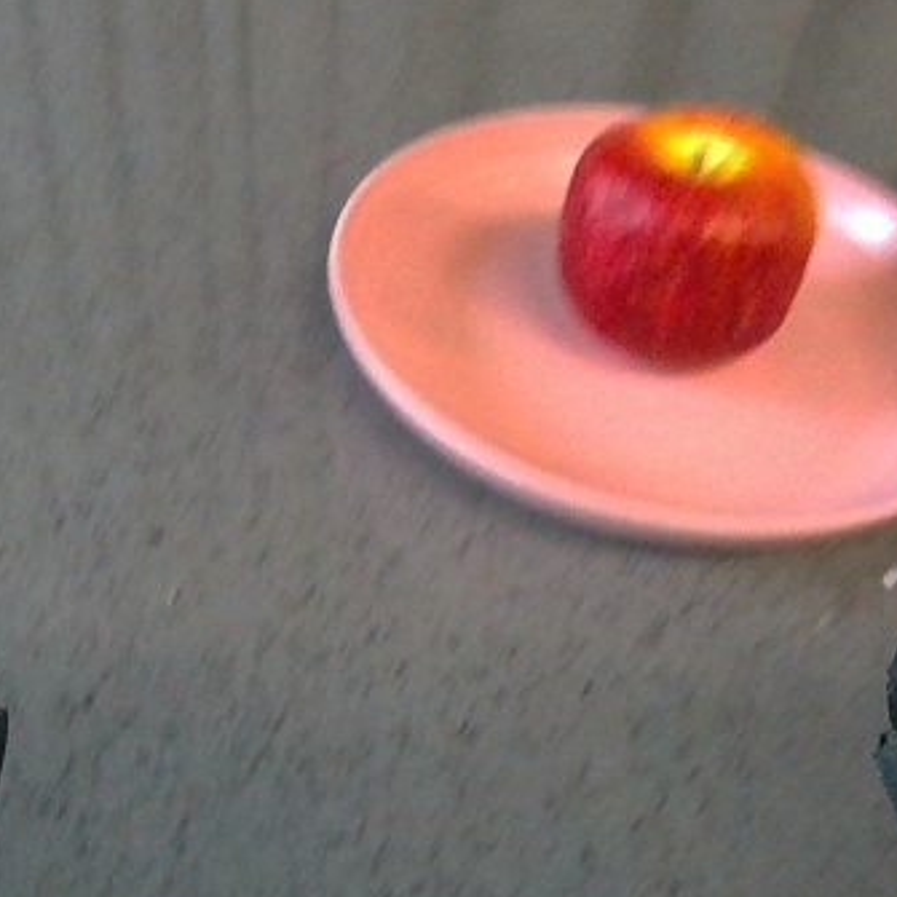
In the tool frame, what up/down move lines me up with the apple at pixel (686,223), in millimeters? 22 mm down
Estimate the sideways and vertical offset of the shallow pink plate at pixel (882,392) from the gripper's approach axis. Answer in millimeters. 156 mm right, then 79 mm down
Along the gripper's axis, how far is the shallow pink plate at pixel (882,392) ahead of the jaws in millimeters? Around 200 mm
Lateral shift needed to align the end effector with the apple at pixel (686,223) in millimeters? 84 mm right
